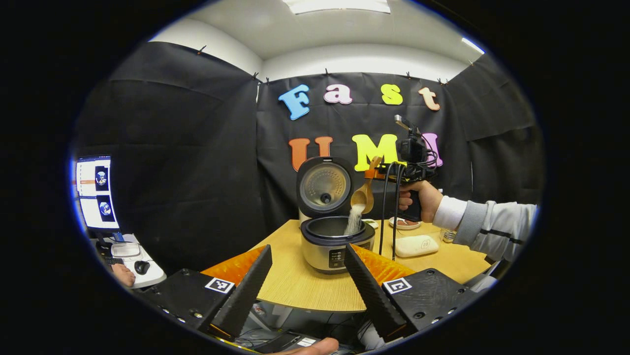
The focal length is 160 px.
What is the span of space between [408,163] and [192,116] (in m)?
1.051

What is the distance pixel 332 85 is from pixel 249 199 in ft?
3.918

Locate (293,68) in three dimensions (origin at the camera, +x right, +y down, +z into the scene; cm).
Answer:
(-21.1, -124.3, 117.8)

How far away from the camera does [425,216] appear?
0.249 meters

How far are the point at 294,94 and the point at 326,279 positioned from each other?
1338mm

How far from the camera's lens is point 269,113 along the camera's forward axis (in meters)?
1.117

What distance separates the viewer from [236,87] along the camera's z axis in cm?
88.4

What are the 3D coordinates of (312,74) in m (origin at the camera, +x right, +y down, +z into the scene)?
(-0.015, -1.059, 1.108)

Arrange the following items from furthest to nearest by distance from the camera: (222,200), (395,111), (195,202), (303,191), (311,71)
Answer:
(311,71) > (395,111) > (222,200) > (195,202) > (303,191)

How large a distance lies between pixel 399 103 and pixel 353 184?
0.972 m

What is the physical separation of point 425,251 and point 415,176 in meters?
0.367

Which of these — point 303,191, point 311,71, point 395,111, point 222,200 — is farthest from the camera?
point 311,71

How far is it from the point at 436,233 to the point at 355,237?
1.726 ft

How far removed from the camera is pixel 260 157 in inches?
43.14

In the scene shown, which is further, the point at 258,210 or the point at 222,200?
the point at 258,210

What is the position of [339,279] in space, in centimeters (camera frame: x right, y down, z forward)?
(7.1, 32.8, 35.9)

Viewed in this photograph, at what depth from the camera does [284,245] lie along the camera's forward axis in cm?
61.9

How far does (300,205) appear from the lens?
55.4 cm

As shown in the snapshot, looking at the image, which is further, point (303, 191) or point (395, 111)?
point (395, 111)

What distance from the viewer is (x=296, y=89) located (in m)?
1.094

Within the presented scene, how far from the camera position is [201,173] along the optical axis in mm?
738

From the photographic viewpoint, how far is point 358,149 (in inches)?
41.43

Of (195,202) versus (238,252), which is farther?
(238,252)
